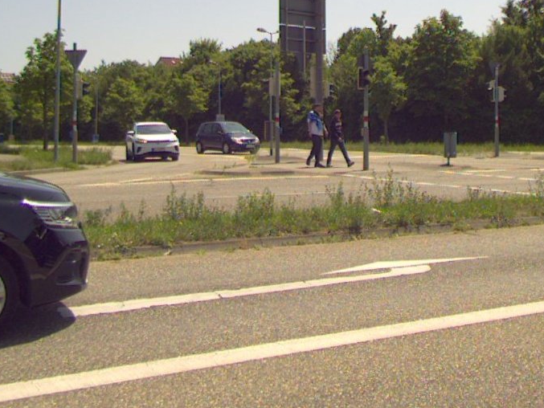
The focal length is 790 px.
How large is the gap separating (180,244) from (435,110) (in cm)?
5672

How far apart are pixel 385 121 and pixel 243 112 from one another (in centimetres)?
1712

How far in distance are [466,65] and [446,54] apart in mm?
1968

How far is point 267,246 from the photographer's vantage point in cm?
877

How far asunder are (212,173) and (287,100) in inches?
1860

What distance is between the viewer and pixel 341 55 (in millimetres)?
71927

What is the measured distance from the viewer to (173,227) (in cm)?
901

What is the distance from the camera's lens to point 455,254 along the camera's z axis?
27.5 feet

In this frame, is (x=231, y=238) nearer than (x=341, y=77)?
Yes

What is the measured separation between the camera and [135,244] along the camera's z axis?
27.8 ft

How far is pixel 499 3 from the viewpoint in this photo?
217 ft

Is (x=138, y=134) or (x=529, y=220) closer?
(x=529, y=220)

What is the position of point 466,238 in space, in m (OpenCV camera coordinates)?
(2.36, 0.39, 9.64)

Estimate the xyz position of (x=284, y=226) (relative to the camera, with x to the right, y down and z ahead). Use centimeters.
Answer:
(16, 26, 963)

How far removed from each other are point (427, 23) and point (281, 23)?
115 feet

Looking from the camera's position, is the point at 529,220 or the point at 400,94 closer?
the point at 529,220

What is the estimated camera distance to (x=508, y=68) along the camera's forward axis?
5900 cm

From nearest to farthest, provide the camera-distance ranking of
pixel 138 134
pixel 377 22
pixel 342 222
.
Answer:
pixel 342 222, pixel 138 134, pixel 377 22

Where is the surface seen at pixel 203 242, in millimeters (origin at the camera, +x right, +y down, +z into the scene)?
(-745, 403, 8837)

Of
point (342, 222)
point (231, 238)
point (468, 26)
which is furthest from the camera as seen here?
point (468, 26)

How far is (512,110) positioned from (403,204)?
2003 inches

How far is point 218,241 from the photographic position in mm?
9015

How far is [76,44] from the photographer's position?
1108 inches
